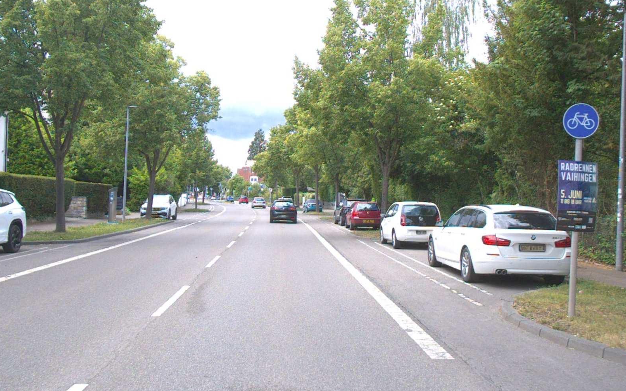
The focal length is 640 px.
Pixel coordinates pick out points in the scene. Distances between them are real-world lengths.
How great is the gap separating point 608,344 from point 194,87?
34.0 meters

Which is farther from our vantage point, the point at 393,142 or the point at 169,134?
the point at 169,134

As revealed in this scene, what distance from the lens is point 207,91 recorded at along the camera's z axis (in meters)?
37.5

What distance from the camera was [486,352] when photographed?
21.6 feet

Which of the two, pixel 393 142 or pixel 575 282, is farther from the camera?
pixel 393 142

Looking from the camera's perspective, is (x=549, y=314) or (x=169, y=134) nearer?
(x=549, y=314)

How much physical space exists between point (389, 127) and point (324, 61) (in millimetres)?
4092

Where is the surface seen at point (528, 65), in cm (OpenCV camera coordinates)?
(568, -327, 1707)

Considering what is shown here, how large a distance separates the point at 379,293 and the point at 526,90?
7.82 meters

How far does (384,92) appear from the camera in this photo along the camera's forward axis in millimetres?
23540

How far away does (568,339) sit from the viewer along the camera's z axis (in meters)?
7.07

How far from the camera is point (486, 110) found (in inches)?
742

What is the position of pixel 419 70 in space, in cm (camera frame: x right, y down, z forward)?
(396, -444, 2394)

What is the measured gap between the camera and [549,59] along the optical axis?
16.2m

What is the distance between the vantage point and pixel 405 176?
3359cm

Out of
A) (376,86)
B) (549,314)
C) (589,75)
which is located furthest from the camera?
(376,86)

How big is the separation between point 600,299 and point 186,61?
32.1 metres

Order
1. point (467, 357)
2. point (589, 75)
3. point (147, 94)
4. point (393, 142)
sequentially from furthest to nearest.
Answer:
point (147, 94), point (393, 142), point (589, 75), point (467, 357)

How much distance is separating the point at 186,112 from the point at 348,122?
15.6 meters

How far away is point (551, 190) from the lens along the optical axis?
19037 millimetres

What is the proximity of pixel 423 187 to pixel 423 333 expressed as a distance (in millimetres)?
26161

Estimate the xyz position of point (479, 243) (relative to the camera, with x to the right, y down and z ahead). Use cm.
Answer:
(310, 86, 1200)

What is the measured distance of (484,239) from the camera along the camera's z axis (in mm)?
11994
